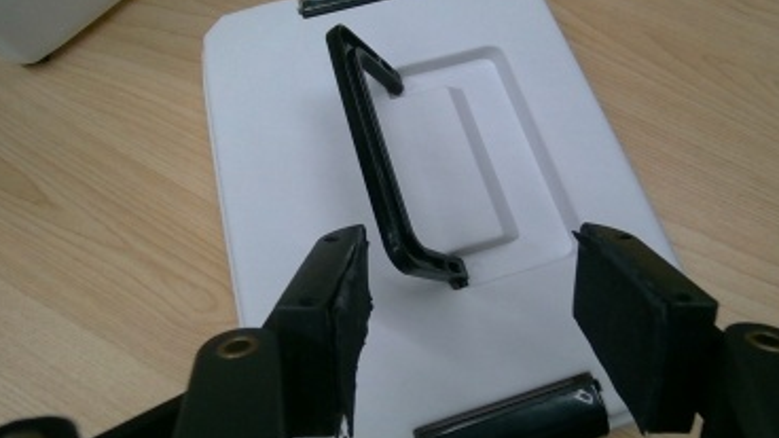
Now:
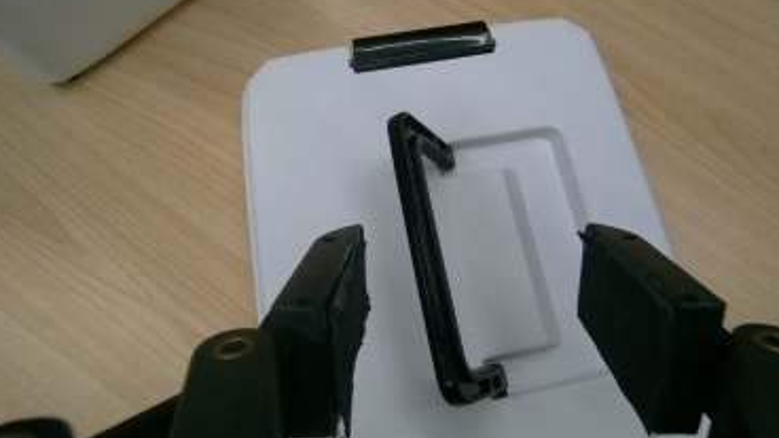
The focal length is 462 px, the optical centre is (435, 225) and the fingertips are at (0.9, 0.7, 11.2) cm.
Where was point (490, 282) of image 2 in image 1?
[442, 185]
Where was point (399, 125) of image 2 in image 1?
[337, 39]
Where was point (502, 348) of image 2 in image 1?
[460, 242]
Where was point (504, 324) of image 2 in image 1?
[460, 219]
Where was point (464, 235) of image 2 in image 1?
[416, 148]
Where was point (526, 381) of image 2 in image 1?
[485, 273]
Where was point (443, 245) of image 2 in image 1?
[392, 158]
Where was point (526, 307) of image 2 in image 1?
[480, 205]
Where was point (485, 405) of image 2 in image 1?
[448, 293]
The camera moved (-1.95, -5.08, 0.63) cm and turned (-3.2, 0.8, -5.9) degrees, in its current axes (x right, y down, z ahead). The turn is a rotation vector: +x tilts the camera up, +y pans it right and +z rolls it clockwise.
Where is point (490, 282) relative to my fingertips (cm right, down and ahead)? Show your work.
Match in image 1: (442, 185)
Lens distortion: small
With the camera's turn undone = (442, 185) rotated by (3.2, -0.8, 5.9) degrees = (441, 160)
Parallax in y = 160 − 282 = -122 px
Pixels from centre = 160 − 225 = -65 px
Depth = (focal length × move down − pixels from centre × move ahead) ÷ parallax = (462 × (-5.08) − (-65) × 0.63) ÷ (-122) = (-2346.96 − (-40.95)) ÷ (-122) = -2306.01 ÷ (-122) = 18.9 cm
Right of the camera = (x − centre x) × depth ÷ focal length = (490 − 435) × 18.9 ÷ 462 = 2.2 cm
Down from the camera = (y − centre y) × depth ÷ focal length = (282 − 225) × 18.9 ÷ 462 = 2.3 cm
From the fingertips = (right, down, depth) − fingertips = (2.2, 2.3, 18.9) − (0.9, 0.7, 11.2) = (1.3, 1.6, 7.7) cm
Between the fingers? no
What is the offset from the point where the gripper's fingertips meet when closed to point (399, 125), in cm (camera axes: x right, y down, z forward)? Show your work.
Match in image 1: (337, 39)
Lens distortion: small
With the camera's turn undone = (337, 39) rotated by (3.2, -0.8, 5.9) degrees = (349, -2)
Parallax in y = -2 − 125 = -127 px
Pixels from centre = -2 − 225 = -227 px
Depth = (focal length × move down − pixels from centre × move ahead) ÷ parallax = (462 × (-5.08) − (-227) × 0.63) ÷ (-127) = (-2346.96 − (-143.01)) ÷ (-127) = -2203.95 ÷ (-127) = 17.4 cm
Right of the camera = (x − centre x) × depth ÷ focal length = (399 − 435) × 17.4 ÷ 462 = -1.4 cm
Down from the camera = (y − centre y) × depth ÷ focal length = (125 − 225) × 17.4 ÷ 462 = -3.8 cm
From the fingertips = (right, down, depth) − fingertips = (-1.4, -3.8, 17.4) − (0.9, 0.7, 11.2) = (-2.3, -4.5, 6.2) cm
Between the fingers? no
